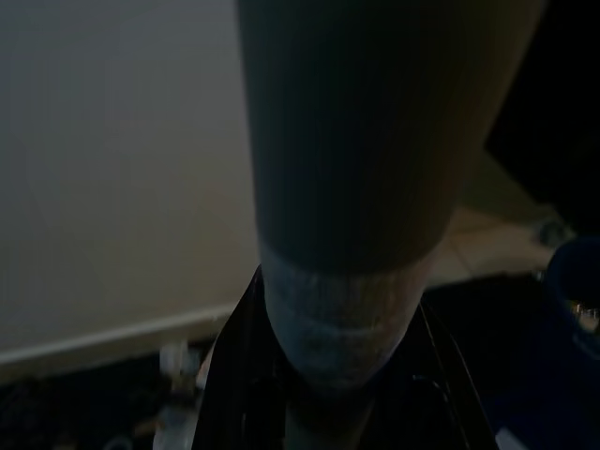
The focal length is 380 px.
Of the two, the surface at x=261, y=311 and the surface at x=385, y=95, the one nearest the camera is the surface at x=385, y=95.
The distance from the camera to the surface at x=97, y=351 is 777mm.
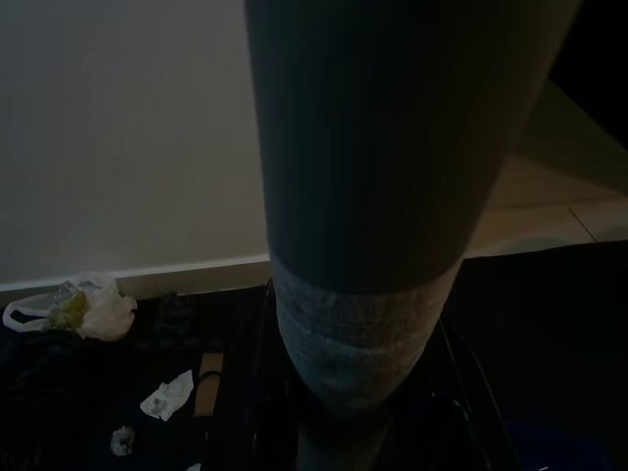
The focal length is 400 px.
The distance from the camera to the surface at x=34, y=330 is 713mm.
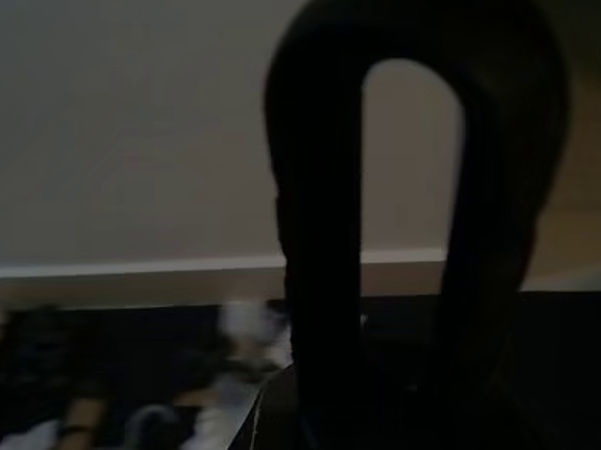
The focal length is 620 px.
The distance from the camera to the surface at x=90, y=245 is 838mm.
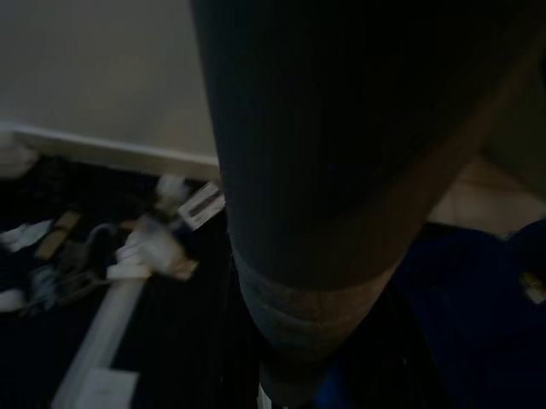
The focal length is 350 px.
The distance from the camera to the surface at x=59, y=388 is 624mm.
